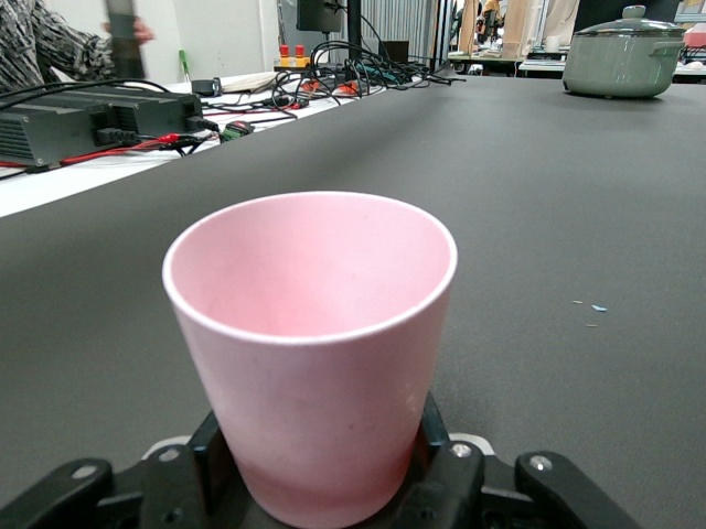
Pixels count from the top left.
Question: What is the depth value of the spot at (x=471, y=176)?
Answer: roughly 17.4 inches

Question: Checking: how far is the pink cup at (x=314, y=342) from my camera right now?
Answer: roughly 3.1 inches

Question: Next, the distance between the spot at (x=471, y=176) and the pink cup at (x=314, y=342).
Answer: roughly 15.7 inches

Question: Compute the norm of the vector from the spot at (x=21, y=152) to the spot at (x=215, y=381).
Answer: roughly 20.7 inches

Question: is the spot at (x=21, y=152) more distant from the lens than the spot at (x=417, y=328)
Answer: yes

